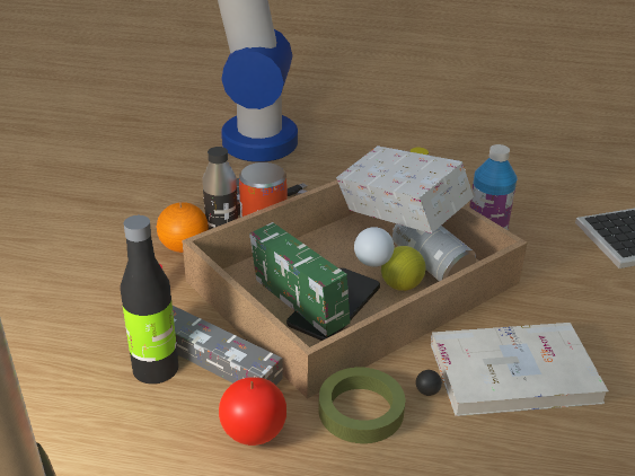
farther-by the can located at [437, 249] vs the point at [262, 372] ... 0.2m
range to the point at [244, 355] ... 1.1m
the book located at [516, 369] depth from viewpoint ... 1.1m
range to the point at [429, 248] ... 1.2m
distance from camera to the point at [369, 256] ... 1.2m
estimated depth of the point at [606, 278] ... 1.3m
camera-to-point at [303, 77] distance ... 1.9m
